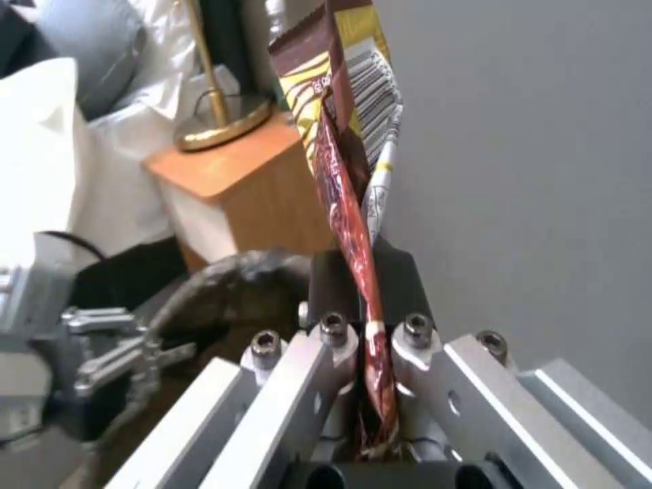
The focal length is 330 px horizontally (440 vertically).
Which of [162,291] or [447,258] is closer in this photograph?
[447,258]

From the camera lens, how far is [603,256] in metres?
0.404

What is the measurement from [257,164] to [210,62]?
38.1cm

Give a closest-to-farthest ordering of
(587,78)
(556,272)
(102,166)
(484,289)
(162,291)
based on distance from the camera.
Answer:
(587,78)
(556,272)
(484,289)
(102,166)
(162,291)

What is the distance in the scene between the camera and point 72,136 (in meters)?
0.648

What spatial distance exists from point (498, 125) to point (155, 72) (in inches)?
28.09

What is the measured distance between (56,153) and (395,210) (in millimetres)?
655

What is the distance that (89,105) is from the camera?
0.689 m

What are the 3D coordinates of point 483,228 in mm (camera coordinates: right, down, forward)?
(244, -17, 510)

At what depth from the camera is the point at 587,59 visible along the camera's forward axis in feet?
1.084

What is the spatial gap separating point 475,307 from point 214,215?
477 millimetres

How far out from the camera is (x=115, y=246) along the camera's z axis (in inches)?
28.78

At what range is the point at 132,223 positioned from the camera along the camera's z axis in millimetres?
747

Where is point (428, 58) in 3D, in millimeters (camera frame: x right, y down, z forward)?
(139, -189, 449)

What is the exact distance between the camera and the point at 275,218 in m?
0.594

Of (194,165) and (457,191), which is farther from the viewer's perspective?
(194,165)

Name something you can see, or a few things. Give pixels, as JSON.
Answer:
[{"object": "brown snack wrapper", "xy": [339, 136]}]

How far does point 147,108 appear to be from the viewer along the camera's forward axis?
72.8 cm
